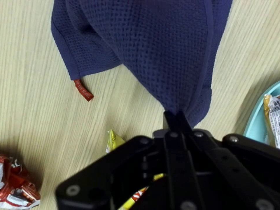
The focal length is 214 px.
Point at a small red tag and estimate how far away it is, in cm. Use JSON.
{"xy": [83, 90], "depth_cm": 34.4}
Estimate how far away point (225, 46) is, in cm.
31.4
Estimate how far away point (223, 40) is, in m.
0.311
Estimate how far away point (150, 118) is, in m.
0.358
